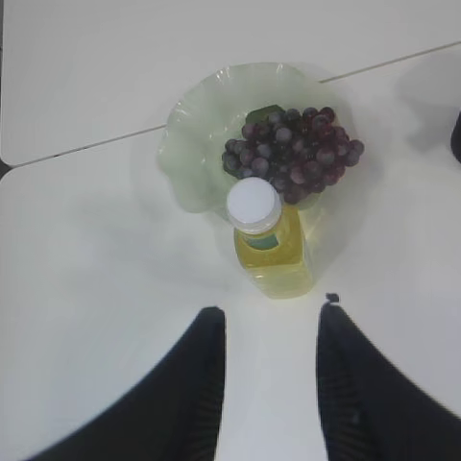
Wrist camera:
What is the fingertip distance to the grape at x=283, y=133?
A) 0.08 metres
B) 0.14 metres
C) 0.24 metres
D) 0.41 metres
D) 0.41 metres
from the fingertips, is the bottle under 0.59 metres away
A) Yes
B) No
A) Yes
